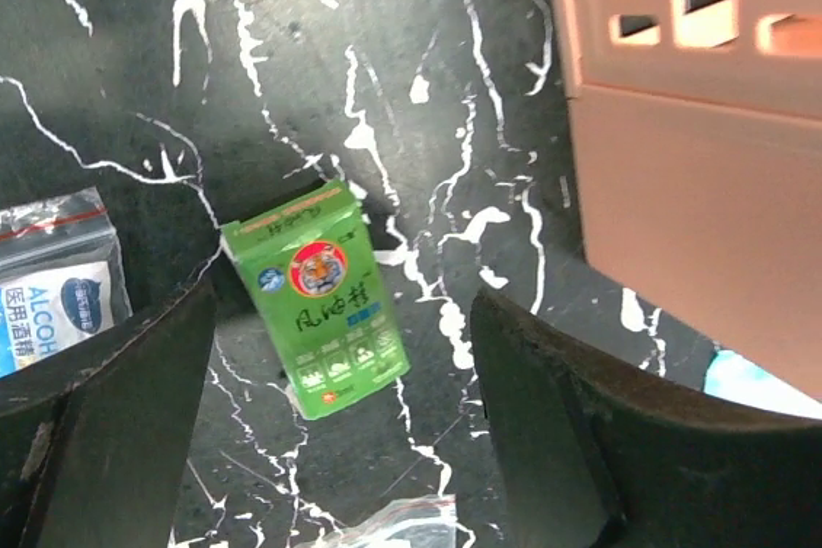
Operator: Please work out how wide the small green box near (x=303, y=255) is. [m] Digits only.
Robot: 0.032
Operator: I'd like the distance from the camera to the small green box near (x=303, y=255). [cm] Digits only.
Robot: 14.2
